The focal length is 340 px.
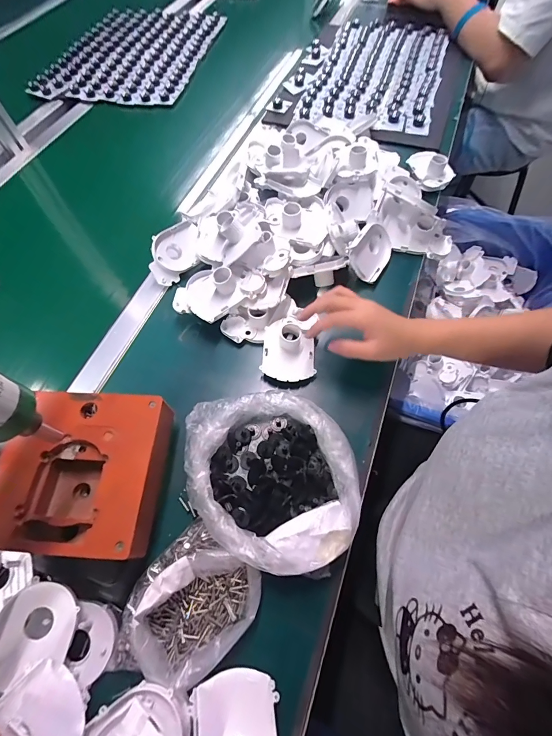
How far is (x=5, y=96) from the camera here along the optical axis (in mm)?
1096

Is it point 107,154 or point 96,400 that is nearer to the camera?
point 96,400

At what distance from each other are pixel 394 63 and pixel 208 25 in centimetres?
50.0

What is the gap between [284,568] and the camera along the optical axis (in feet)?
1.053

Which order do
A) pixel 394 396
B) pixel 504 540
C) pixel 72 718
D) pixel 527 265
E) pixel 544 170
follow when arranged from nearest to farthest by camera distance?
pixel 504 540
pixel 72 718
pixel 394 396
pixel 527 265
pixel 544 170

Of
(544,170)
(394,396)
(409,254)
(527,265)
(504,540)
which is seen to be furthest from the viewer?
(544,170)

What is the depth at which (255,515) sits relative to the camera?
361mm

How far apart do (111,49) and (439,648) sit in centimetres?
122.3

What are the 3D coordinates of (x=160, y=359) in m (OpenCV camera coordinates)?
(-0.156, -0.013, 0.459)

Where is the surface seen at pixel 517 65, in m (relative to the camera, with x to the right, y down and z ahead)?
(0.520, -0.655, 0.730)

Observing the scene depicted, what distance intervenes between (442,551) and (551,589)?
0.086 meters

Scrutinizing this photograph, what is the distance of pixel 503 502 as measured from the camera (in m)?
0.245

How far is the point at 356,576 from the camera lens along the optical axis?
0.457 meters

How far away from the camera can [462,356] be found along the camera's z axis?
0.400 meters

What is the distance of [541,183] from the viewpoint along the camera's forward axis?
1.067 metres

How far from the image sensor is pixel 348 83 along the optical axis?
2.340 ft

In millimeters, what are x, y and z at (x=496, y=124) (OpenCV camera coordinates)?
(570, -629, 876)

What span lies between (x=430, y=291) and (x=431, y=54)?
50.6 cm

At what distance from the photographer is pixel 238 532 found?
33.6 centimetres

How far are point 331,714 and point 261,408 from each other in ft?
1.374

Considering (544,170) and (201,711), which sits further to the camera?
(544,170)

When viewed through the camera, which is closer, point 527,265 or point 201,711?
point 201,711

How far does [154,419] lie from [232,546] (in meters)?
0.147
